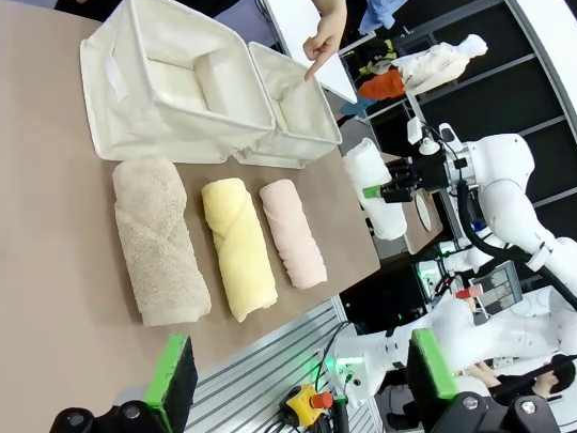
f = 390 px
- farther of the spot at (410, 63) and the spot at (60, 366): the spot at (410, 63)
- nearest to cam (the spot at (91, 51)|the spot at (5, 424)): the spot at (5, 424)
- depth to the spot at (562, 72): 331 centimeters
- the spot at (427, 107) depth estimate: 436 centimeters
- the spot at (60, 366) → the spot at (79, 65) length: 42 centimeters
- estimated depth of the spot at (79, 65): 50 centimeters
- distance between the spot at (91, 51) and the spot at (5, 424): 50 centimeters
